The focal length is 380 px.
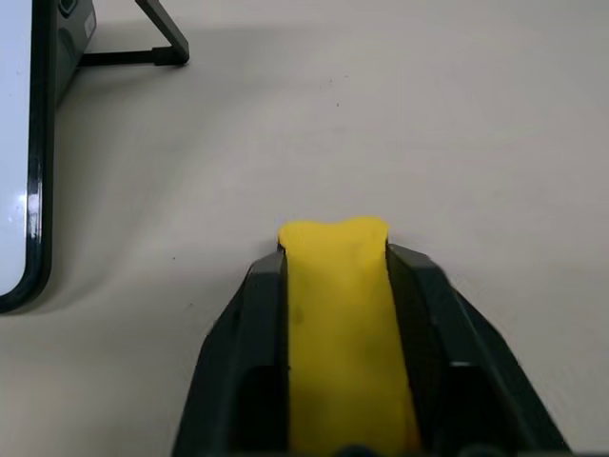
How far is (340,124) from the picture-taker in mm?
162

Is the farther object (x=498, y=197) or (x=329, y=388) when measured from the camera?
(x=498, y=197)

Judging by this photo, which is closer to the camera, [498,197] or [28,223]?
[28,223]

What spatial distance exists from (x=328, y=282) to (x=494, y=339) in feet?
0.130

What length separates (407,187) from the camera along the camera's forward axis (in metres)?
0.138

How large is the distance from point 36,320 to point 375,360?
92 mm

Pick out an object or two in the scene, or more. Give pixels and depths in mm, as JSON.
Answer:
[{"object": "yellow eraser", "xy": [340, 315], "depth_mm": 89}]

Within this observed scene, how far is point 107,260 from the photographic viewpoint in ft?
0.377

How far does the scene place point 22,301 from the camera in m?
0.101

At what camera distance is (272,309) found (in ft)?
0.222

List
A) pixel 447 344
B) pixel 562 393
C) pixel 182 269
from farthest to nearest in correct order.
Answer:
1. pixel 182 269
2. pixel 562 393
3. pixel 447 344

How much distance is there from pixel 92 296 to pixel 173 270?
0.023 metres

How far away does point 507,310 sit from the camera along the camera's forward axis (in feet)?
0.347

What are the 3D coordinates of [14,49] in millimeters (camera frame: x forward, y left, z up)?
(111, 86, 53)

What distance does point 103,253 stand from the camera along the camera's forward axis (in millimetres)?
116

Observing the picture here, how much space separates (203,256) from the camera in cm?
11.8

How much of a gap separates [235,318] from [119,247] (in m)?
0.068

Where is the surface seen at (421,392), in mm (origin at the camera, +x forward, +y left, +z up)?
(68, -22, -30)
